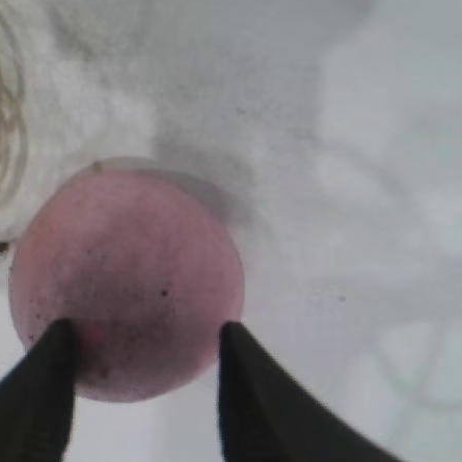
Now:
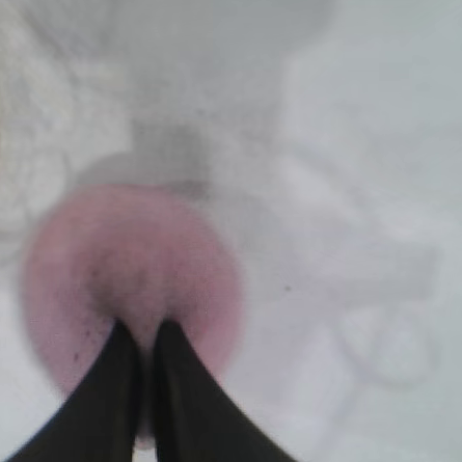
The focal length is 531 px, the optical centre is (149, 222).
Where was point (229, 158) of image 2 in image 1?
[267, 160]
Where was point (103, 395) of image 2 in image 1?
on the gripper
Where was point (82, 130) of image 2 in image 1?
[113, 135]
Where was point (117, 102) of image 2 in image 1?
[150, 105]
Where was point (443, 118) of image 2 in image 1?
out of view
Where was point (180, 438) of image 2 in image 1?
on the gripper
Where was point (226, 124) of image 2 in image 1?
[264, 124]
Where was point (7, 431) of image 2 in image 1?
hidden
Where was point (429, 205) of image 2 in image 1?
out of view
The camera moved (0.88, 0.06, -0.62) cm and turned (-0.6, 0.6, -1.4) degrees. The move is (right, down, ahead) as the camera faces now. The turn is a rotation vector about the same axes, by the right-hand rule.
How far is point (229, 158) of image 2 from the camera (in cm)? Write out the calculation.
In image 1: (267, 160)
Lens distortion: small
Without the rotation = (267, 160) rotated by (0.6, -0.6, 1.4) degrees = (263, 157)
Shift in x = 263 - 229 = 34 px
Pixels from centre = 263 - 149 = 114 px
Depth = (focal length × move right - pixels from centre × move ahead) / shift = (531 × 0.88 - 114 × (-0.62)) / 34 = (467.28 - (-70.68)) / 34 = 537.96 / 34 = 15.8 cm
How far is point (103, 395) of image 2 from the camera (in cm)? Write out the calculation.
In image 1: it moves with the camera, so can't triangulate
Depth by eye ≈ 8.8 cm
